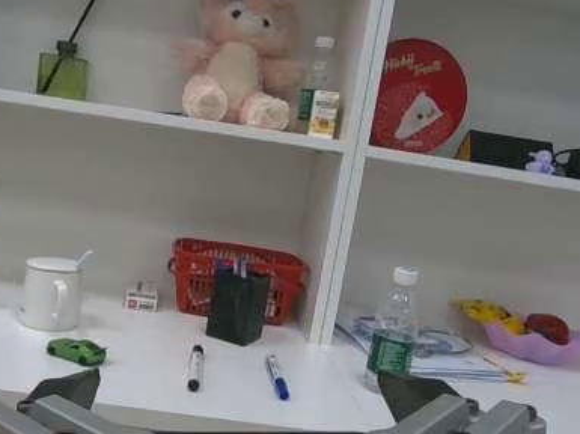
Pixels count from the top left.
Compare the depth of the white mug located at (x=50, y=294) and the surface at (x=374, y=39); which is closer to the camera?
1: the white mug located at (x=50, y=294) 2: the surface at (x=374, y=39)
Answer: 1: the white mug located at (x=50, y=294)
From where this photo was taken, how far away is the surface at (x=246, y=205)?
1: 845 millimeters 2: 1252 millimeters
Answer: 1: 845 millimeters
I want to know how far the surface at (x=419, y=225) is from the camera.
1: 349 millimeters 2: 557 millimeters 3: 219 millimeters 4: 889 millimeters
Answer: 4: 889 millimeters
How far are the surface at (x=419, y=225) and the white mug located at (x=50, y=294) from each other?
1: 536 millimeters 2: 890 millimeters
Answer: 1: 536 millimeters
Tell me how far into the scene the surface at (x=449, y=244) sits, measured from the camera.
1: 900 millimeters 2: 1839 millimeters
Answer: 1: 900 millimeters
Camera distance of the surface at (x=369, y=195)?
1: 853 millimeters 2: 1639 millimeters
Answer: 1: 853 millimeters
